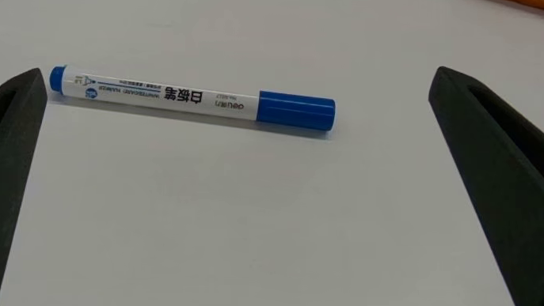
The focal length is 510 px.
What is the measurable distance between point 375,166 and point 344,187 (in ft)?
0.07

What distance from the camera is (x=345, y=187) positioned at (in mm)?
246

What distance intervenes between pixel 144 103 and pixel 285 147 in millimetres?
75

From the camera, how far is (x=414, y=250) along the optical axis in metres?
0.23

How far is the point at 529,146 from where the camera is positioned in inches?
3.98

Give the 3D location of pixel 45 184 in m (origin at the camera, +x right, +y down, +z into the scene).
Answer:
(-0.101, 0.014, 0.219)

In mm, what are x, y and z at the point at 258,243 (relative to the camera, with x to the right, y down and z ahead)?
(-6, 37, 217)

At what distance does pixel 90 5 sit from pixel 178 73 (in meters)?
0.10

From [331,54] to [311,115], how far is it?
2.98 inches

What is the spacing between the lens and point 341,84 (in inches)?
11.88

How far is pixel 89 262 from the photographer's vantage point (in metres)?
0.20

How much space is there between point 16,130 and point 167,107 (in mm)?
165

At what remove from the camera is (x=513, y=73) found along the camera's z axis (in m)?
0.34

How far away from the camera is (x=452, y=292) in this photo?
0.706 feet

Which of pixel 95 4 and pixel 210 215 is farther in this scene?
pixel 95 4

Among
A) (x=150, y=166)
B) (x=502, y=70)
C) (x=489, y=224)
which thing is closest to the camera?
(x=489, y=224)

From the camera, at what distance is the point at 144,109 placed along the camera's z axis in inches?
10.30

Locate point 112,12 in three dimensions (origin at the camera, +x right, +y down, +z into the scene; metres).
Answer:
(-0.106, -0.094, 0.323)

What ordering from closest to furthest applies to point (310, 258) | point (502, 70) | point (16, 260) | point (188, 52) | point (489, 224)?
point (489, 224) → point (16, 260) → point (310, 258) → point (188, 52) → point (502, 70)

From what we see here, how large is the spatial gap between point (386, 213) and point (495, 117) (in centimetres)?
13.4

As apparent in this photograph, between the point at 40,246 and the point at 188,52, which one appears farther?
the point at 188,52

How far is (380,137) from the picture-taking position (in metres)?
0.27

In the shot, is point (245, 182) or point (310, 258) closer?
point (310, 258)
